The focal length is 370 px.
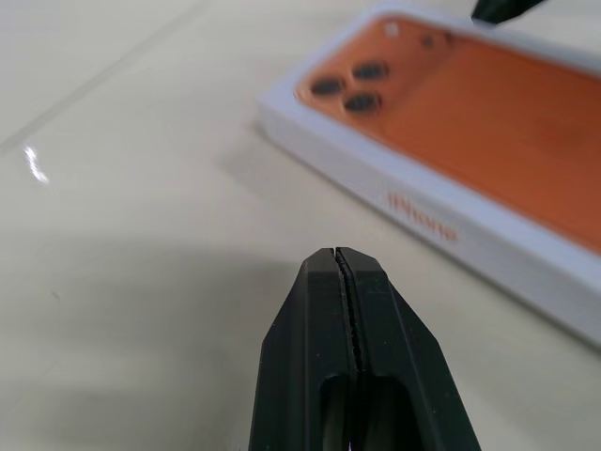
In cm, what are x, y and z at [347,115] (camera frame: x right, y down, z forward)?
(1.8, -4.3, 14.2)

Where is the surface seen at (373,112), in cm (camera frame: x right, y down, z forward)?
(2.8, -4.4, 14.1)

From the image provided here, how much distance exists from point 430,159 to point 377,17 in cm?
8.6

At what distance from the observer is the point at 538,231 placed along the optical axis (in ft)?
0.352

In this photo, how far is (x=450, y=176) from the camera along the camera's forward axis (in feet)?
0.398

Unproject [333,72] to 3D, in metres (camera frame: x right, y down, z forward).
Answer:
(0.014, -0.065, 0.155)

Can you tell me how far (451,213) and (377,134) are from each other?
0.040 meters

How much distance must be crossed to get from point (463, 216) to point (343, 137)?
5.1 cm

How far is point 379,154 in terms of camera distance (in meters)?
0.130

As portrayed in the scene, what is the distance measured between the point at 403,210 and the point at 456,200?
0.069 feet

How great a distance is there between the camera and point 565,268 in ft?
0.331

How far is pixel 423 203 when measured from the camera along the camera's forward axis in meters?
0.123

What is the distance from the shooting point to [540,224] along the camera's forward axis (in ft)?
0.355

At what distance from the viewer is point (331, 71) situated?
15.6 cm

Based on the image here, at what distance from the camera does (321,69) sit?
0.158 metres

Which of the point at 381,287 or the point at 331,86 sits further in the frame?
the point at 331,86

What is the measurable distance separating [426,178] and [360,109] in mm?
40

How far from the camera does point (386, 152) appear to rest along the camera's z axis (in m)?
0.130
